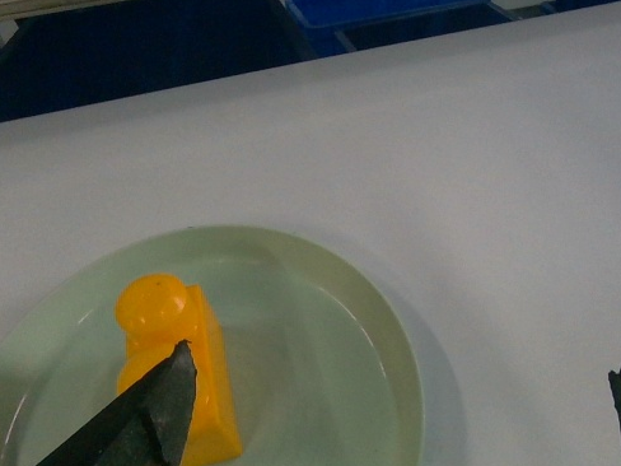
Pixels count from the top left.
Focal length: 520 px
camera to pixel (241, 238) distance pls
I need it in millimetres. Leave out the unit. 264
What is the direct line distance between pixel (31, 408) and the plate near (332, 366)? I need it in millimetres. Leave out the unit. 131
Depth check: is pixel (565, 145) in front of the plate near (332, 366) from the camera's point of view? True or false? false
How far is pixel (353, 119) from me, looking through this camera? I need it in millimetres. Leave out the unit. 351
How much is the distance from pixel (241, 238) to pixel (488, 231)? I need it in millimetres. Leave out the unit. 132
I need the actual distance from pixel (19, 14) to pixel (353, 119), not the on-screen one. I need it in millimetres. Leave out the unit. 205
